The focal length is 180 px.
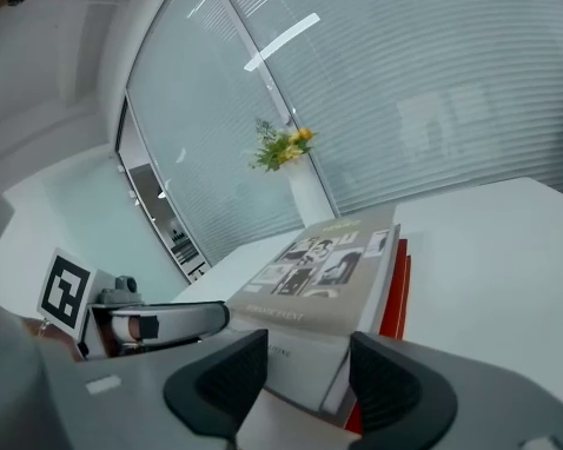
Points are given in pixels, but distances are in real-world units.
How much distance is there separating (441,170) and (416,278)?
0.391m

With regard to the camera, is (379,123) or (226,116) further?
(226,116)

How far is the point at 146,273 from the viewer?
5.993 ft

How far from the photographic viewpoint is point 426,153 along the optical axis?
39.6cm

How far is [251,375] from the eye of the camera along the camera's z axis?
8.3 cm

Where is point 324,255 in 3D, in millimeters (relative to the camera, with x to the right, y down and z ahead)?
(42, 29, 167)

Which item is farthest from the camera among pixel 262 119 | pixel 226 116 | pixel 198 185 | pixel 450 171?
pixel 198 185

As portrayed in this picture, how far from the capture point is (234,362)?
7.2cm

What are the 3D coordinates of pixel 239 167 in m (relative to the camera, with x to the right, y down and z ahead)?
(-0.188, -0.255, 0.789)

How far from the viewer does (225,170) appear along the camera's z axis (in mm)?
844

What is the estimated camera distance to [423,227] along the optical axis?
31.0cm

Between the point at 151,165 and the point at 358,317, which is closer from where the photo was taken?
the point at 358,317

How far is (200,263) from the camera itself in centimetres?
272.9

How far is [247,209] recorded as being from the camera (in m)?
0.865

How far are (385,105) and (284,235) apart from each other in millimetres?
588

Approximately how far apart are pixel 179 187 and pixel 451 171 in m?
1.415

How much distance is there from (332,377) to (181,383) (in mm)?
85

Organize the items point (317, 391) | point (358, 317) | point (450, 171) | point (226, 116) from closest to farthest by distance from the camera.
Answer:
point (317, 391) < point (358, 317) < point (450, 171) < point (226, 116)

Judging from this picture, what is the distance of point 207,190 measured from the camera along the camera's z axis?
38.84 inches

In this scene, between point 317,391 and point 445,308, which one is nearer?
point 317,391

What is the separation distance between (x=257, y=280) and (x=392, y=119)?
54.8 cm

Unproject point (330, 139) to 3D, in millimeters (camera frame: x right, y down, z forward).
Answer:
(152, -281, 541)

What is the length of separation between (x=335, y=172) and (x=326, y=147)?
0.087 m
